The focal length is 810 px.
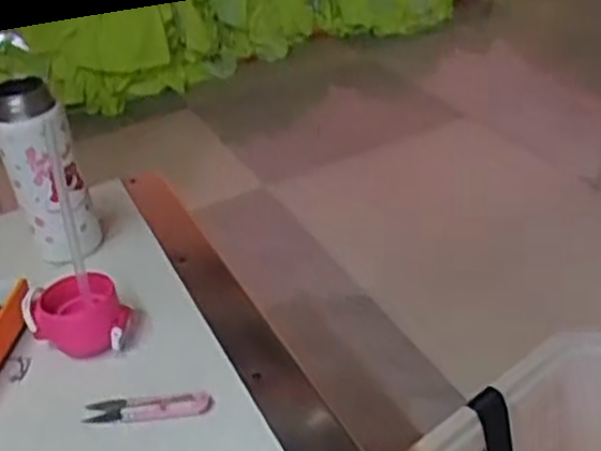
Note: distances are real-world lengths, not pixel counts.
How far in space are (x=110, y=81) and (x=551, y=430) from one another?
2.073 metres

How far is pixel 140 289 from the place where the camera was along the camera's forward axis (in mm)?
734

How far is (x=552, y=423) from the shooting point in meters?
1.287

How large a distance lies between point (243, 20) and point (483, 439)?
189.9 centimetres

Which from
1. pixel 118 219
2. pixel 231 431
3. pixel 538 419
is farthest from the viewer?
pixel 538 419

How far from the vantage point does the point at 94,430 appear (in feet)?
2.069

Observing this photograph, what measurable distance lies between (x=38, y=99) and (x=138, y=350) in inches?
10.14

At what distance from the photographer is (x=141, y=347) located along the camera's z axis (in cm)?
70.7

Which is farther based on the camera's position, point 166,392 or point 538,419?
point 538,419

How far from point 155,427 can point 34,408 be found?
0.108 metres

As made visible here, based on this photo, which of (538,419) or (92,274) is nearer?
(92,274)

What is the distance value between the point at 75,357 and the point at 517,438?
0.827 meters

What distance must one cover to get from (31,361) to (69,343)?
4.4 centimetres

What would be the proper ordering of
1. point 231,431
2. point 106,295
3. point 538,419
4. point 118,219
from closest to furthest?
point 231,431, point 106,295, point 118,219, point 538,419

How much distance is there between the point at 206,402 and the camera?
634 mm

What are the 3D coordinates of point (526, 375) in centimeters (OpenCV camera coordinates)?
(34.5, 22.8, 122.0)

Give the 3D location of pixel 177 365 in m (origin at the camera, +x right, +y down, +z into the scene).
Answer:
(-0.103, 0.118, 0.680)

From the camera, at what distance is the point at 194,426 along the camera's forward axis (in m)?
0.617

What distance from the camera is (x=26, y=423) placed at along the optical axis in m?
0.645

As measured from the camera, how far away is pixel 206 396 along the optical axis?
63.5cm

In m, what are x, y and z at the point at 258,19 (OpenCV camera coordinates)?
(-0.144, -0.698, 2.740)

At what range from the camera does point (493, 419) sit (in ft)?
3.917
